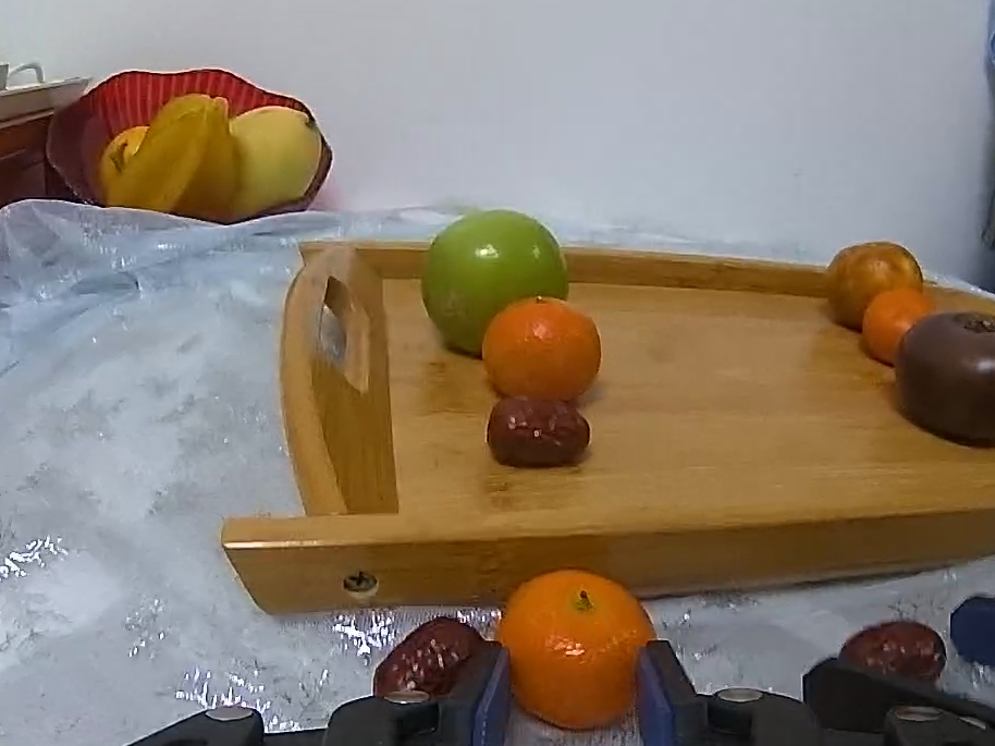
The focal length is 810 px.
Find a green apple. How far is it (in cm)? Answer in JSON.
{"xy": [493, 277], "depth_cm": 29.5}
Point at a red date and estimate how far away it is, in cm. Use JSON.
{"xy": [537, 432], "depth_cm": 23.9}
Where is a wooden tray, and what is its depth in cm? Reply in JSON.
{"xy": [693, 539], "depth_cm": 20.1}
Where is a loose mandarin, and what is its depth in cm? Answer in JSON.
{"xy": [575, 662], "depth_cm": 15.2}
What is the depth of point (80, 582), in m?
0.189
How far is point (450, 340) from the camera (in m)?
0.316
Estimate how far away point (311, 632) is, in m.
0.184
